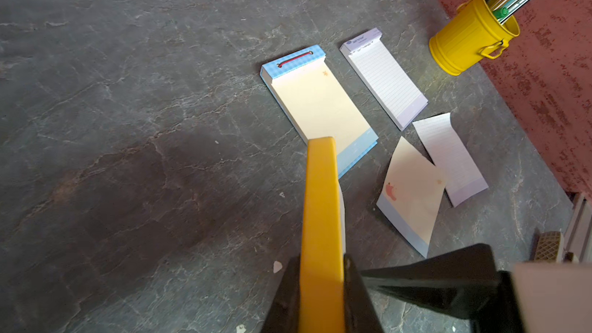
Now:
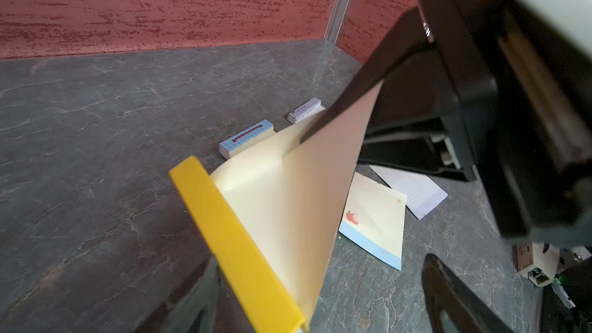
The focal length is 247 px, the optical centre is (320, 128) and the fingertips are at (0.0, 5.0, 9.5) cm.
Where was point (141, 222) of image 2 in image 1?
[166, 145]
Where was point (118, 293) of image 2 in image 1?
[141, 225]
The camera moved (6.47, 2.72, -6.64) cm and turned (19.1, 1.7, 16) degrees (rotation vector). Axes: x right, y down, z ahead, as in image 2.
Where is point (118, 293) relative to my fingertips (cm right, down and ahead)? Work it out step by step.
Same point in image 1: (141, 225)
Lens distortion: small
Corrected for the turn = (141, 225) rotated by (-19.1, -1.7, -16) degrees = (136, 410)
Disparity in y = 410 - 293 = 117 px
Pixels from centre = 410 - 128 = 282 px
Depth = (focal length * move down - pixels from centre * move ahead) / disparity = (247 * 2.72 - 282 * (-6.64)) / 117 = (671.84 - (-1872.48)) / 117 = 2544.32 / 117 = 21.7 cm
Right of the camera ~ -17.9 cm
Down from the camera ~ 13.7 cm
Offset = (right, down, depth) - fingertips = (-17.9, 13.7, 21.7) - (0.0, 5.0, 9.5) = (-17.9, 8.7, 12.2) cm
Would closing now pinch that exact spot? no
